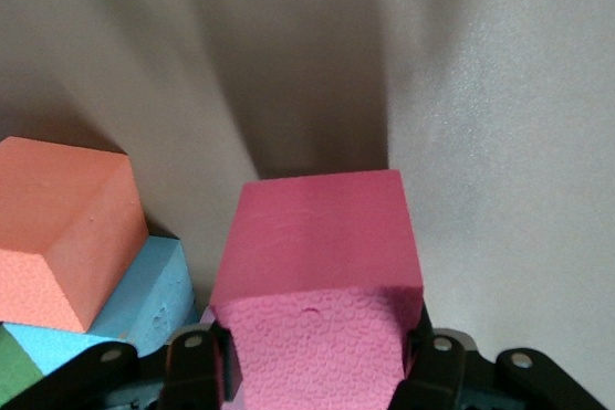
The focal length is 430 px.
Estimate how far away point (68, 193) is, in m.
0.186
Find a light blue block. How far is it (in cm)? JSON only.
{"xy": [154, 288], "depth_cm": 22.3}
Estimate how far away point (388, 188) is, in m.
0.158
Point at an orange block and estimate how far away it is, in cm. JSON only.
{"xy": [60, 224], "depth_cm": 17.3}
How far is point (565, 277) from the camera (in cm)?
23.3
